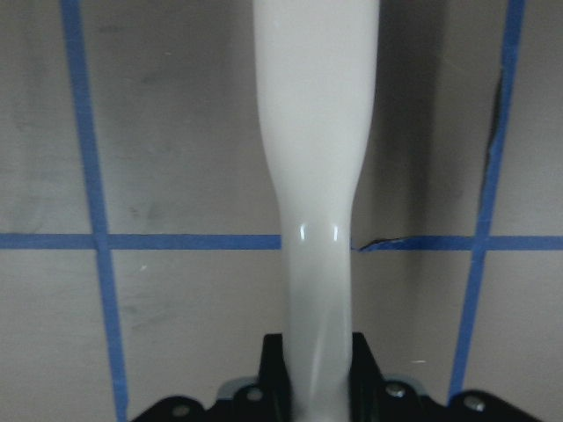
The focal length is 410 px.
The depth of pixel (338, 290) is 129 millimetres.
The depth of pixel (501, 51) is 227 millimetres.
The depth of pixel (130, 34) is 216 millimetres.
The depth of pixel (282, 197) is 132 millimetres.
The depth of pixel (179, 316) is 267 millimetres.
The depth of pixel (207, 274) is 260 millimetres.
